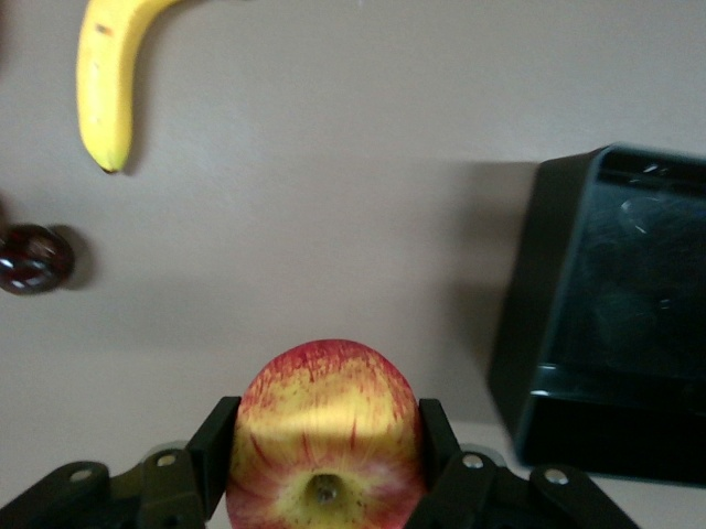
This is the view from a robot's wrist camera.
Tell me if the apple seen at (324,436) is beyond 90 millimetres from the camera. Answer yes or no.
Yes.
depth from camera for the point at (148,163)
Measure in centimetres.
Somewhere near 37.5 centimetres.
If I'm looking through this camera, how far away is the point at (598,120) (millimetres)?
Depth: 370 millimetres.
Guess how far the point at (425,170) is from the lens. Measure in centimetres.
I'd estimate 37.7 centimetres.
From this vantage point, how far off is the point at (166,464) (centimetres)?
It's 11.0 centimetres away.
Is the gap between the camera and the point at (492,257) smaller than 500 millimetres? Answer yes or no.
Yes.
